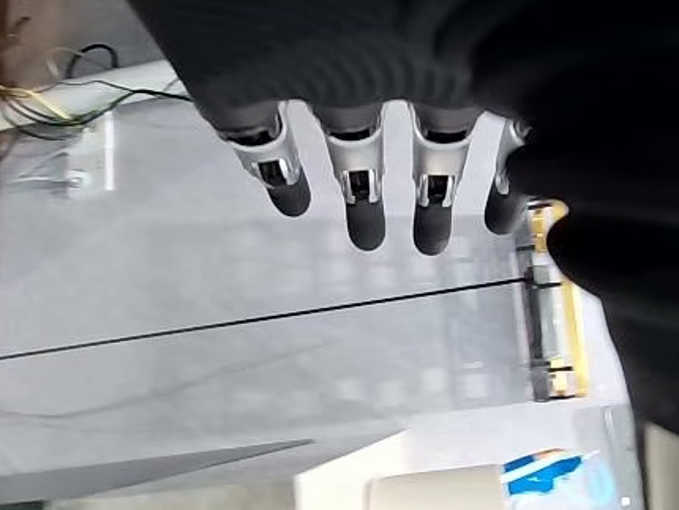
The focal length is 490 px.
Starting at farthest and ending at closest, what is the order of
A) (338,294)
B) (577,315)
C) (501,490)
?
(338,294), (577,315), (501,490)

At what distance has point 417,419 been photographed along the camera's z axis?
699 millimetres

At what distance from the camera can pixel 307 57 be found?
7.7cm

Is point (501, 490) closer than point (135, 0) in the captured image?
No

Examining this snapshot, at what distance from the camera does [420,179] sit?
13.9 centimetres

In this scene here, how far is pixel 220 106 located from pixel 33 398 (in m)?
0.876

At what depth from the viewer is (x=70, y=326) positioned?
2.713ft

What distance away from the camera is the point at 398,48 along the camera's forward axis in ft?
0.226

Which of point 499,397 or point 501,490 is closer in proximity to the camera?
point 501,490

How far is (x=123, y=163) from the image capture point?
34.75 inches

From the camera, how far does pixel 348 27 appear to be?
0.224 feet

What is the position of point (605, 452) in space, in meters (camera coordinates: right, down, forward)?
(0.378, 0.282, 0.635)

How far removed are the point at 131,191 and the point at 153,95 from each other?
15.9 centimetres

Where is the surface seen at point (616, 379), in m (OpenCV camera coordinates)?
(0.402, 0.181, 0.655)

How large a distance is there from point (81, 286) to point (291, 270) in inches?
13.20

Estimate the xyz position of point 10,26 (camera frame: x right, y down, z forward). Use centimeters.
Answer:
(-56.6, -39.4, 97.5)

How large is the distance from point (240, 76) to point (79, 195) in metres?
0.897

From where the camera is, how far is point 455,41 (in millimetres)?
63

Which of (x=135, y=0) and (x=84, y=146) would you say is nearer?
(x=135, y=0)

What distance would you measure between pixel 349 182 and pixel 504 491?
351 millimetres

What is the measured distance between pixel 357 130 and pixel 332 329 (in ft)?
2.113

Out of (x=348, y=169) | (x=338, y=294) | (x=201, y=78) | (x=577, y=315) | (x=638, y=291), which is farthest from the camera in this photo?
(x=338, y=294)

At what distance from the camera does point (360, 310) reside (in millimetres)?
753
